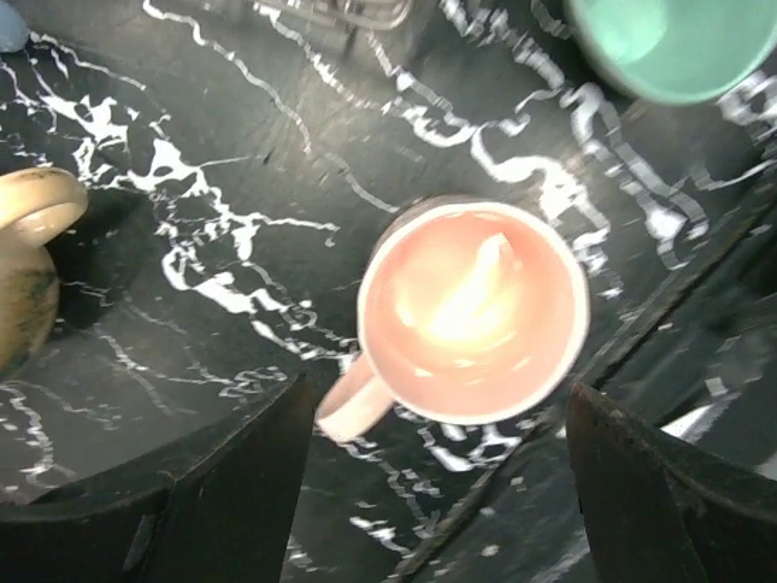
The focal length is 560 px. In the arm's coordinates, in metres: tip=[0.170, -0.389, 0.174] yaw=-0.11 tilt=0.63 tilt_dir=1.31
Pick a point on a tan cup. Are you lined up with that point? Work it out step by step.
Tan cup: pixel (474, 301)
Going straight down, the gripper lands at: (412, 283)
Gap right in the image ≈ 0.032 m
Gap up in the image ≈ -0.011 m
Image right, in the arm's axes = (cos(yaw), sin(yaw)) = (cos(-0.11), sin(-0.11)) = (0.994, -0.110)
Image up, in the arm's axes = (-sin(yaw), cos(yaw)) = (0.110, 0.994)
Move = gap right × image right + gap up × image up = 0.032 × (0.994, -0.110) + (-0.011) × (0.110, 0.994) = (0.031, -0.014) m
New position = tip + move = (0.170, -0.389) + (0.031, -0.014) = (0.201, -0.403) m
Length of the move = √(0.031² + (-0.014)²) = 0.034 m
Lined up (within 0.02 m)? 0.034 ≥ 0.02, so no
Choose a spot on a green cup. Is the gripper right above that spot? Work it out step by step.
Green cup: pixel (669, 36)
Going straight down, the gripper lands at: (412, 283)
Gap right in the image ≈ 0.124 m
Gap up in the image ≈ 0.119 m
Image right, in the arm's axes = (cos(yaw), sin(yaw)) = (cos(-0.11), sin(-0.11)) = (0.994, -0.110)
Image up, in the arm's axes = (-sin(yaw), cos(yaw)) = (0.110, 0.994)
Move = gap right × image right + gap up × image up = 0.124 × (0.994, -0.110) + 0.119 × (0.110, 0.994) = (0.136, 0.105) m
New position = tip + move = (0.170, -0.389) + (0.136, 0.105) = (0.306, -0.284) m
Length of the move = √(0.136² + 0.105²) = 0.172 m
Lined up (within 0.02 m)? 0.172 ≥ 0.02, so no
